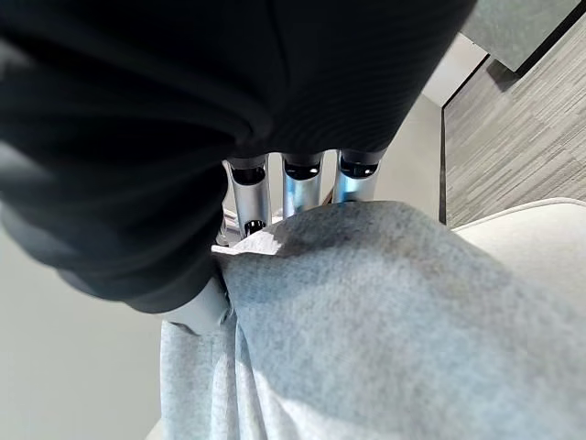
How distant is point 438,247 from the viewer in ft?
0.392

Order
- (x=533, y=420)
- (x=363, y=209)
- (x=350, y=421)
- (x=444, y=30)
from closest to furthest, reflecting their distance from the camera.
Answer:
(x=444, y=30), (x=533, y=420), (x=350, y=421), (x=363, y=209)

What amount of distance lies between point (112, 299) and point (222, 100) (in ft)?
0.218

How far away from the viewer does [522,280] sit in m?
0.106

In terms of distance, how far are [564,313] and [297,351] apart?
0.309 ft

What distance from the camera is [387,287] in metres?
0.117

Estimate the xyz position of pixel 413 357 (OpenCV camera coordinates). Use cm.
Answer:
(4.8, 4.4, 10.3)

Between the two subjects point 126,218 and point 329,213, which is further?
point 329,213

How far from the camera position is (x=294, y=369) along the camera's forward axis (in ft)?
0.390

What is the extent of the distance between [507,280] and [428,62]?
87 millimetres

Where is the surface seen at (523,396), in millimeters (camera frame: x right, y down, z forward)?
(75, 50, 88)

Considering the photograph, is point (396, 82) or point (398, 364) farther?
point (398, 364)

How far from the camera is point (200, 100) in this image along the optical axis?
6.3cm

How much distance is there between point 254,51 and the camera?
0.057m

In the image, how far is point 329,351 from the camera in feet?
0.381

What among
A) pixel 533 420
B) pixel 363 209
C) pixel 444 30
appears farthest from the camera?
pixel 363 209

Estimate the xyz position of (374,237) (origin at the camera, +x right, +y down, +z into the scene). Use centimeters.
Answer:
(4.1, 0.2, 12.6)

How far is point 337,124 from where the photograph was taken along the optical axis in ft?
0.270

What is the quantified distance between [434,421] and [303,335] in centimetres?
5.2

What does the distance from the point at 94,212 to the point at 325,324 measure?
0.092m

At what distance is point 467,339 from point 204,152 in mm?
104

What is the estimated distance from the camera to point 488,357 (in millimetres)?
95

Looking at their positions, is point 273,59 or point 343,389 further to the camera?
point 343,389
